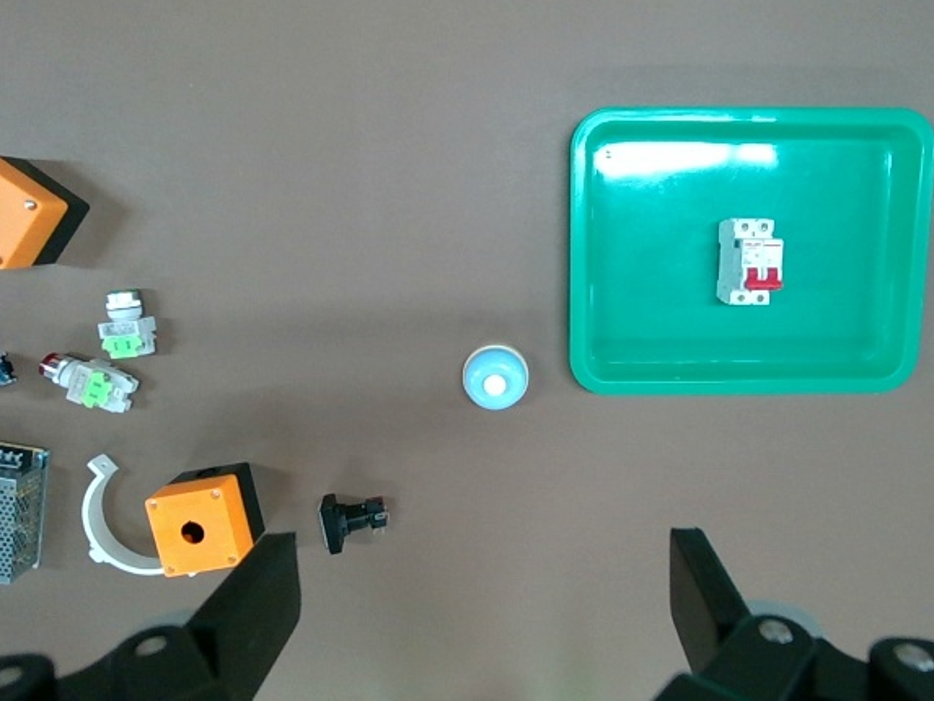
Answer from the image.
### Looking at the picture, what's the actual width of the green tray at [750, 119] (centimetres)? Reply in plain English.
The width of the green tray at [750, 119] is 33.2 cm.

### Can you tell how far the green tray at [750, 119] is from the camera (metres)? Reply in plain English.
The camera is separated from the green tray at [750, 119] by 0.563 m.

